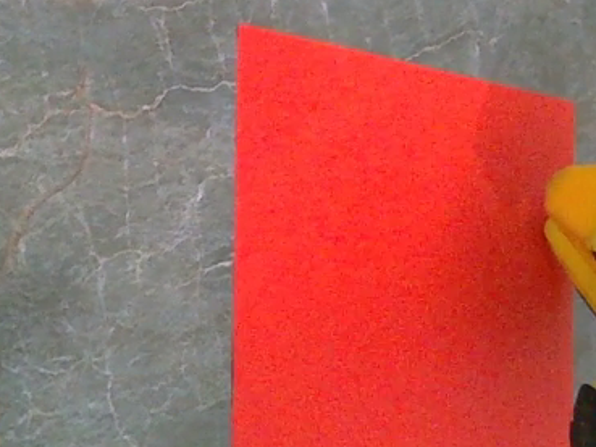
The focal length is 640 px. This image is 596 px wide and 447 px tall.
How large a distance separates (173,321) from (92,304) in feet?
0.071

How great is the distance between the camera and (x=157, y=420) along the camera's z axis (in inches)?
5.99

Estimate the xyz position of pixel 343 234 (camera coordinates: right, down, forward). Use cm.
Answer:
(1.3, 0.3, 19.3)

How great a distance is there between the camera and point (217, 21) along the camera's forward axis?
0.519ft

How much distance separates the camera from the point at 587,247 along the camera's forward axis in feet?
0.669

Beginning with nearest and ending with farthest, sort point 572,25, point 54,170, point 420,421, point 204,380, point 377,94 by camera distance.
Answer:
point 54,170 → point 204,380 → point 377,94 → point 420,421 → point 572,25

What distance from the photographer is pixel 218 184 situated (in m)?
0.161

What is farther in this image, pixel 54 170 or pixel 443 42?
pixel 443 42

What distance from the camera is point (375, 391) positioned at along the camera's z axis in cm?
20.6

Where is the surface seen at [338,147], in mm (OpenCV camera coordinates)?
(12, -23, 190)

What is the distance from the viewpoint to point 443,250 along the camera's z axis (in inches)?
9.01

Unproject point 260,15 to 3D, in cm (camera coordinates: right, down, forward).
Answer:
(-1.0, -5.6, 16.8)

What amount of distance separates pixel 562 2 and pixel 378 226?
6.31 inches

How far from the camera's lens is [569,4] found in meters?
0.291

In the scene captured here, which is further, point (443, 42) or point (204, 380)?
point (443, 42)

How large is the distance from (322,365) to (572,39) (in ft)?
0.665

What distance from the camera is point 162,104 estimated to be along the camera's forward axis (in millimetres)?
149

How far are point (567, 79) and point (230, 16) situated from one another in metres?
0.192

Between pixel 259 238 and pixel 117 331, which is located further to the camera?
pixel 259 238

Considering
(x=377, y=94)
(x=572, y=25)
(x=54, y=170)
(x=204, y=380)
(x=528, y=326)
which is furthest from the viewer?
(x=572, y=25)

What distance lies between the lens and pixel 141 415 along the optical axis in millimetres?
149

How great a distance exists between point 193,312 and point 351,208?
6.2 centimetres

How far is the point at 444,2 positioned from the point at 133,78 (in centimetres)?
13.0
